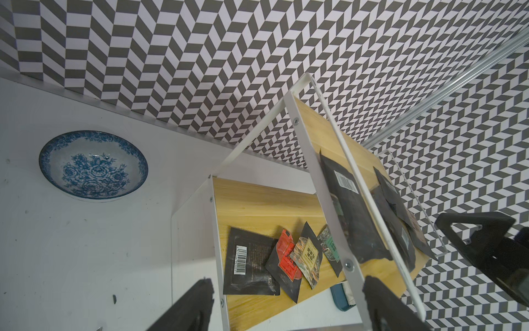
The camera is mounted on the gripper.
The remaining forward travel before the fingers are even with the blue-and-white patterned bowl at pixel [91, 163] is 0.222 m.
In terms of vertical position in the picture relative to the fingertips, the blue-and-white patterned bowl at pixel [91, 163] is further up.
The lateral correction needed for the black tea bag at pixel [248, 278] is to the left.
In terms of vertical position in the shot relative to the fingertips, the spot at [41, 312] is further down.
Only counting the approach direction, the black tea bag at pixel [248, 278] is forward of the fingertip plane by 0.103 m.
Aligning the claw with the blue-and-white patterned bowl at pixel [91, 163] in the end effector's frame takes 0.313 m to the left and 0.035 m down.
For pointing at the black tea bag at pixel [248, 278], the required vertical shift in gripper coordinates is down.
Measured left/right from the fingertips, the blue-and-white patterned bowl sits 0.313 m to the left.
